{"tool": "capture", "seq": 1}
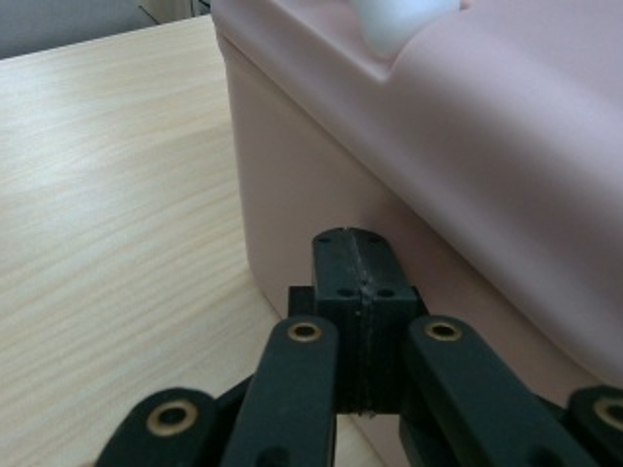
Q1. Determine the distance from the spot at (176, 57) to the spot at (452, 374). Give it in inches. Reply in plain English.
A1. Just about 14.7 inches.

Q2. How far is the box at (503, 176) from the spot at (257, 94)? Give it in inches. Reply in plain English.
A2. ~3.8 inches

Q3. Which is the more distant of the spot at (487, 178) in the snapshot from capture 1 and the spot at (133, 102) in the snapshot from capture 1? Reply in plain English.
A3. The spot at (133, 102) in the snapshot from capture 1, by depth.

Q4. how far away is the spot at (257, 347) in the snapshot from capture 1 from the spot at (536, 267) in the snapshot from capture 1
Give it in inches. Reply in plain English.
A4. Looks like 5.8 inches.

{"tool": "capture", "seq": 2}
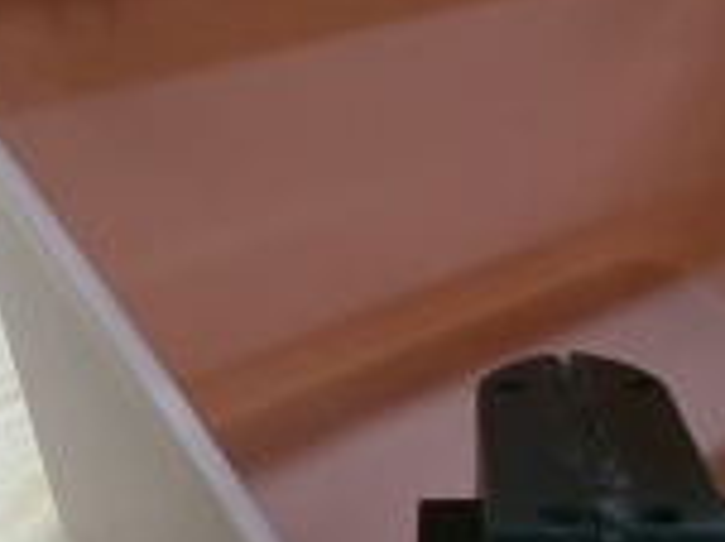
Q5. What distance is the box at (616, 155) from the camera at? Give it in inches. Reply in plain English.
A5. Close to 12.2 inches.

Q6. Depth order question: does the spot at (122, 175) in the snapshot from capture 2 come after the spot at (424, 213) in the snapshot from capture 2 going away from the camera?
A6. nope

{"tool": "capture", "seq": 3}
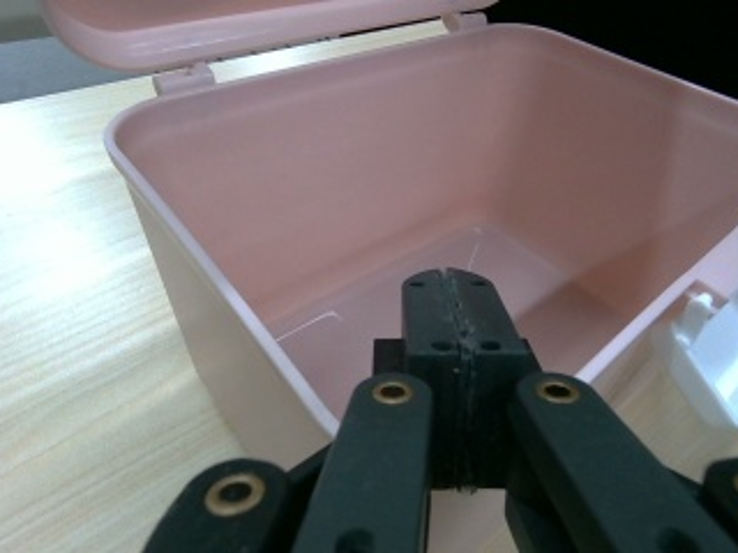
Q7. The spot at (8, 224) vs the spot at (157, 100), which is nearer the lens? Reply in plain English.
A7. The spot at (157, 100), by the look of it.

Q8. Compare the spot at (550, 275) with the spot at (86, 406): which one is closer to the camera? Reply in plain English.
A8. That would be the spot at (86, 406).

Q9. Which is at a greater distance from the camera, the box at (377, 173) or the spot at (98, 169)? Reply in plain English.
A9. It's the spot at (98, 169).

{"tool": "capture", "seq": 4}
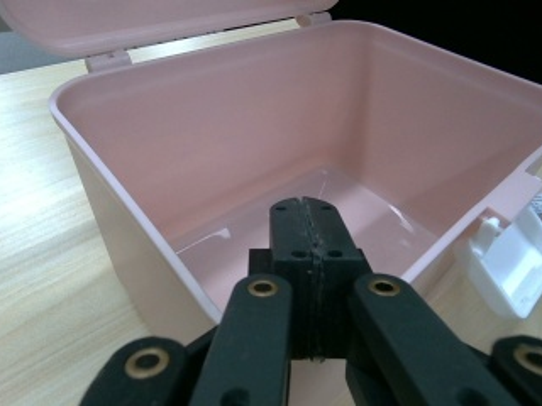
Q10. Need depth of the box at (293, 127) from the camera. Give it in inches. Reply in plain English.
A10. Its depth is about 11.2 inches.

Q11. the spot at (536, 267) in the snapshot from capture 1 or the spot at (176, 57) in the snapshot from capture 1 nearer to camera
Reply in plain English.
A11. The spot at (536, 267) in the snapshot from capture 1 is closest.

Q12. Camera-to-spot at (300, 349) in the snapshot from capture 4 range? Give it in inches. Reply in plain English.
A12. Around 3.1 inches.

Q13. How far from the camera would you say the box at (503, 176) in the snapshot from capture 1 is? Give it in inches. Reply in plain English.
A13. The depth is 2.8 inches.

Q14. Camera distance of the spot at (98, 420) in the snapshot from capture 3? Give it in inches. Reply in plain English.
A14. That's 8.9 inches.

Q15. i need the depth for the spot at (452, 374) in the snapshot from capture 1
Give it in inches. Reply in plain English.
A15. 2.4 inches.

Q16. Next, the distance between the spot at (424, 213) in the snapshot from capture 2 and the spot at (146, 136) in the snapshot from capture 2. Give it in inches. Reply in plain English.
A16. Best guess: 3.3 inches.

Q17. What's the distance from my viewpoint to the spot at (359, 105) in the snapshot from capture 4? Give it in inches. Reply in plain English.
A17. About 11.5 inches from the camera.

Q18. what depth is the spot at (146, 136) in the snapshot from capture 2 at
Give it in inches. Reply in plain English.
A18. 8.5 inches, roughly.

